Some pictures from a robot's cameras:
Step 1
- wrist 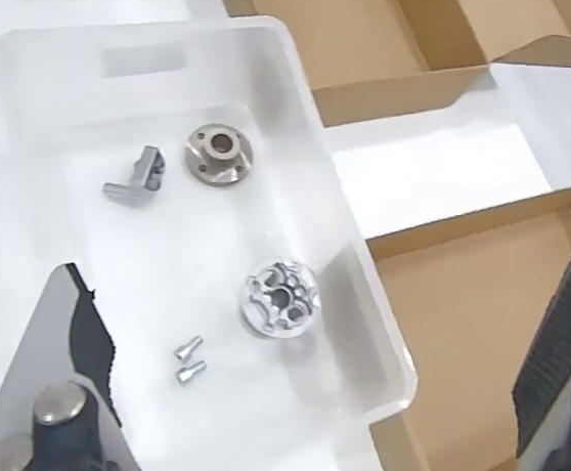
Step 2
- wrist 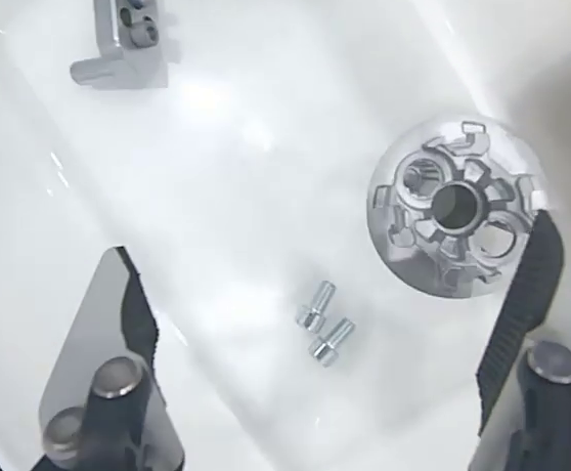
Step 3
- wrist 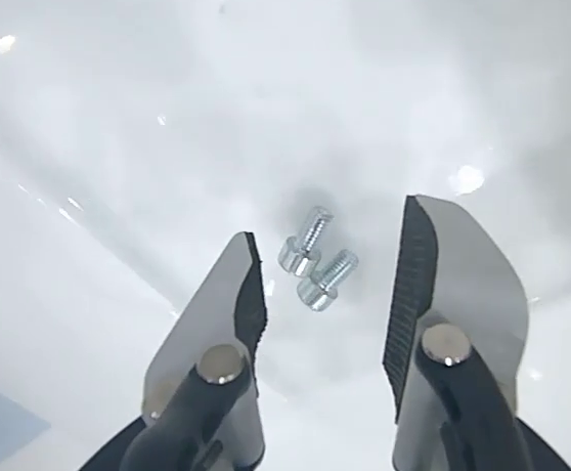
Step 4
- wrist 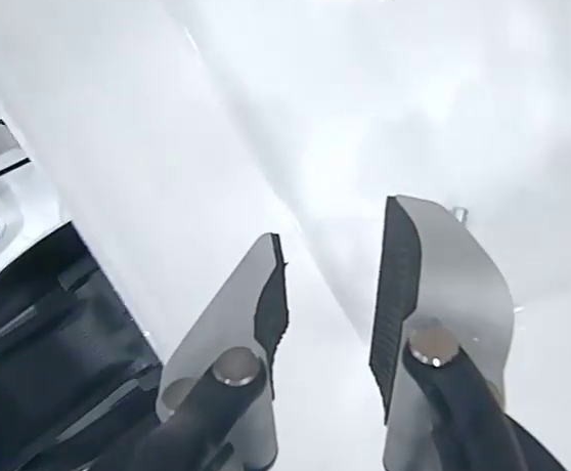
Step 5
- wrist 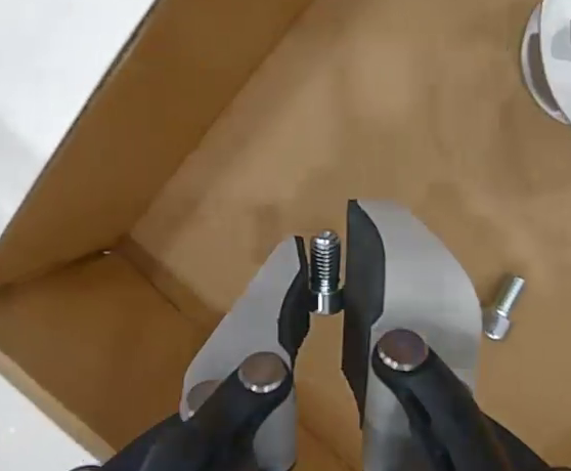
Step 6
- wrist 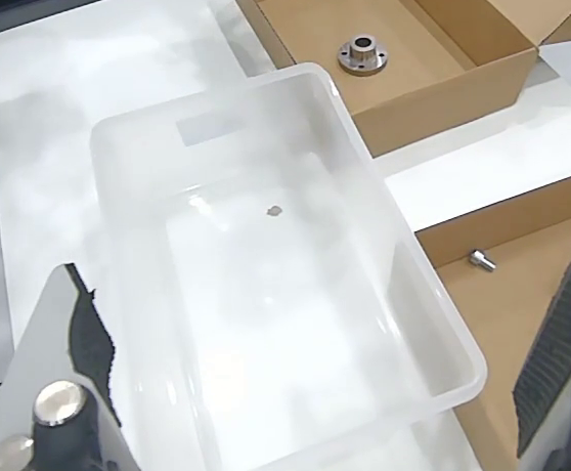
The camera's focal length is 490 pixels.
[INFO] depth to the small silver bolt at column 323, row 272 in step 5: 0.12m
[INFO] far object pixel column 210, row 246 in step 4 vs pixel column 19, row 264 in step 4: pixel column 19, row 264 in step 4
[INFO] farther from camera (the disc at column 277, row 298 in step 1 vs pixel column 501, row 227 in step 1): pixel column 501, row 227 in step 1
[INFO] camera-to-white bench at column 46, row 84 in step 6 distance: 0.57m
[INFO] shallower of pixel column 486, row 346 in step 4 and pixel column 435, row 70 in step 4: pixel column 486, row 346 in step 4
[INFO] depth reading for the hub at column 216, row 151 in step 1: 0.42m
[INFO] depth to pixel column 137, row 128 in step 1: 0.42m
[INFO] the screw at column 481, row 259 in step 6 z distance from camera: 0.41m
